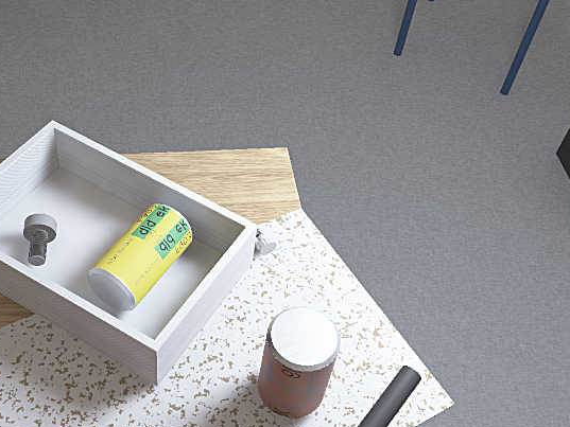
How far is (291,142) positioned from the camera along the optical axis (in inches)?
91.56

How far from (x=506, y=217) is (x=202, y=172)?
1.401m

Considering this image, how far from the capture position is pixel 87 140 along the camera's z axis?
3.112 feet

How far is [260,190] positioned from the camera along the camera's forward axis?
3.391ft

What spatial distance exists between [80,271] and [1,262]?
108 mm

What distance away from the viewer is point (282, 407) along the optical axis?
0.802 metres

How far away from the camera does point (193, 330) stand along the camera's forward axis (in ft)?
2.796

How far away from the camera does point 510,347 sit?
76.34 inches

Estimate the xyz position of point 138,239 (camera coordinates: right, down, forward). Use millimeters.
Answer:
(-165, 30, 865)

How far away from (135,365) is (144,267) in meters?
0.108

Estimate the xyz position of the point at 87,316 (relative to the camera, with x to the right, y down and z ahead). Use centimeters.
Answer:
(-20.6, 10.8, 79.9)

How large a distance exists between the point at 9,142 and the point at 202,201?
1.474m

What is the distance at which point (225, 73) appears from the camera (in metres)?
2.498

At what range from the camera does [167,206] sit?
2.971 ft

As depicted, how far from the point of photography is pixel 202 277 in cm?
92.3

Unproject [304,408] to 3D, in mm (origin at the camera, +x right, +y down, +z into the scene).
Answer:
(20, 204, 803)
